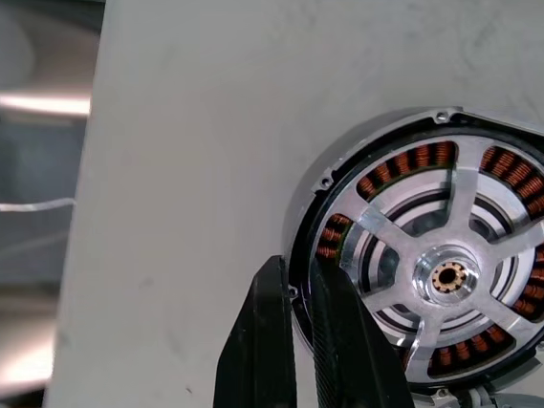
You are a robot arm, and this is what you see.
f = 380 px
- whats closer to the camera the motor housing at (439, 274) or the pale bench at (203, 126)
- Going with the motor housing.
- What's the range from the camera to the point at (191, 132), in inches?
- 6.2 in or so.
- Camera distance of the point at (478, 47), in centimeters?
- I'd say 16.1 cm.
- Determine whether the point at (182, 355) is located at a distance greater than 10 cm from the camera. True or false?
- True
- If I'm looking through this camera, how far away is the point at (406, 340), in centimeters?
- It's 11.0 cm away.
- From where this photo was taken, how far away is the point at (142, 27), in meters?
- Close to 0.159 m.
